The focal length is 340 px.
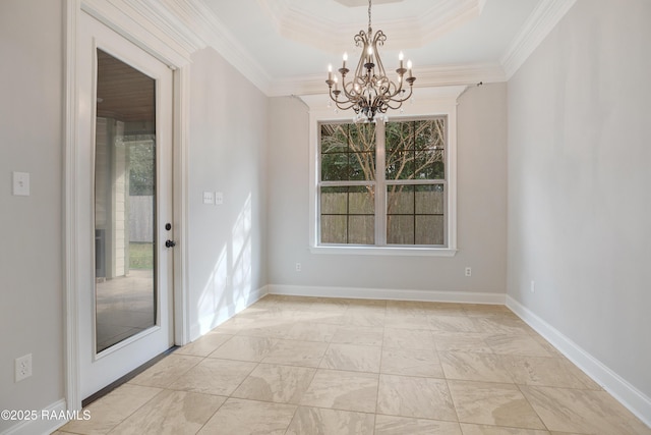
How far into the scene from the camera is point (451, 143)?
173 inches

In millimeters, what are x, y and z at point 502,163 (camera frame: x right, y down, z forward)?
(2211, -672, 4270)

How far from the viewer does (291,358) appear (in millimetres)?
2727

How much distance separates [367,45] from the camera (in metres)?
2.68

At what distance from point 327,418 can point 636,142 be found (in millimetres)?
2401

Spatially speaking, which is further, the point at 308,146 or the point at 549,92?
the point at 308,146

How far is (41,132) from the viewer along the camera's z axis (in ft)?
5.78

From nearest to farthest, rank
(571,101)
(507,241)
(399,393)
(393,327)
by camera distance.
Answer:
(399,393)
(571,101)
(393,327)
(507,241)

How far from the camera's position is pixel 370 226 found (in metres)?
4.72

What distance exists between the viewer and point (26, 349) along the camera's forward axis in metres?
1.70

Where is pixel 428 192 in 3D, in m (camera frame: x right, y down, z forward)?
(1.38, -0.34, 4.57)

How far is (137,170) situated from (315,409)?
2.08 meters

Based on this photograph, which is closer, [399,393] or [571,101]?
[399,393]

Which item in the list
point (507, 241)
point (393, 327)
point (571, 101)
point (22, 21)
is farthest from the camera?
point (507, 241)

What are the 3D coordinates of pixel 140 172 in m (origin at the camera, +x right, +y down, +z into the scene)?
(-1.40, -0.34, 2.60)

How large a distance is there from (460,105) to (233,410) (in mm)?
4152

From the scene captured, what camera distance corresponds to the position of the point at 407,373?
8.12ft

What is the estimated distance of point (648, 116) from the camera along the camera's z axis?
1911 millimetres

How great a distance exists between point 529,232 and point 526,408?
2062 mm

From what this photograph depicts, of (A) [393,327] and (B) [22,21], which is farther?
(A) [393,327]

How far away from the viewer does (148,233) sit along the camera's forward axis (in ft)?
8.78

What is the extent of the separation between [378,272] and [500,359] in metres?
2.03

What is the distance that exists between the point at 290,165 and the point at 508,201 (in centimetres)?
285
